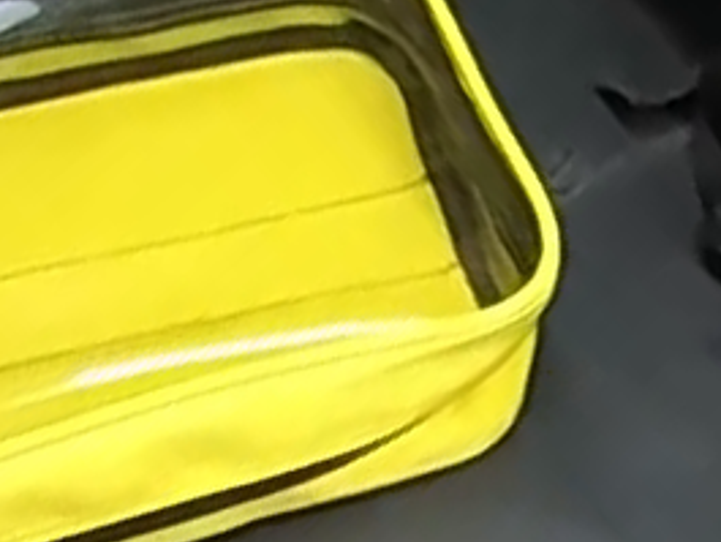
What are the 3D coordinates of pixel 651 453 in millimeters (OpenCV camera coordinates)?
(83, 52, 481)

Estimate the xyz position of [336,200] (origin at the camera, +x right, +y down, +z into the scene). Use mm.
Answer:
(-7, -22, 531)

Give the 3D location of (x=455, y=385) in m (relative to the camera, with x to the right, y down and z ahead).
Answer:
(0.025, 0.029, 0.438)

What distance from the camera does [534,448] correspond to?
482 mm

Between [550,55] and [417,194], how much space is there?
0.077m

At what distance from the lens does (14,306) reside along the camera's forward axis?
0.514 meters

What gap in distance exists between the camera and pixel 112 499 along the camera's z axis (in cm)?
42.3

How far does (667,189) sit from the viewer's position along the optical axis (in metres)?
0.544

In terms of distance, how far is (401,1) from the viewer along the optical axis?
48.7 centimetres

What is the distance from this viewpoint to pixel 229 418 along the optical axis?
42.1 centimetres

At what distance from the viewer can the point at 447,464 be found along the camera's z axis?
474 mm

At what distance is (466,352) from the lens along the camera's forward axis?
1.412ft

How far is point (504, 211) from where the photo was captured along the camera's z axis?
1.523 feet
